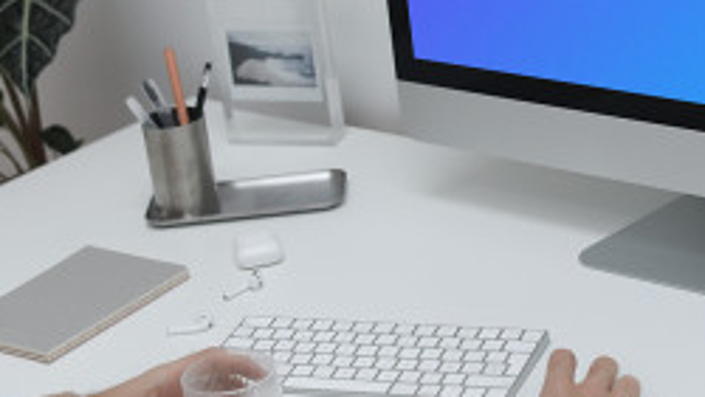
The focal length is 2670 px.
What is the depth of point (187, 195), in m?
2.630
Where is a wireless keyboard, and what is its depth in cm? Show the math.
Position in the image: (393, 358)
Opposite edges: (224, 344), (531, 367)
Span in pixels = √((531 - 224)² + (367 - 344)²) = 308 px
Actual span ≈ 26.2 cm
Depth = focal length · actual span / span in pixels = 2670 · 26.2 / 308 = 227.1 cm
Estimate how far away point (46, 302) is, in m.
2.466
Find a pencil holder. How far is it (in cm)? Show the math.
Position in the image: (181, 170)
Opposite edges: (176, 125), (187, 215)
Span in pixels = √((187 - 176)² + (215 - 125)²) = 91 px
Actual span ≈ 8.9 cm
Depth = focal length · actual span / span in pixels = 2670 · 8.9 / 91 = 261.1 cm
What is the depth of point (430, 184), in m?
2.646
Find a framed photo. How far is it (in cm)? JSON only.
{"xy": [274, 63], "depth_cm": 281.6}
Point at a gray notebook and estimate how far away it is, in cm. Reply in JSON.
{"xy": [69, 302], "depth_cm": 246.1}
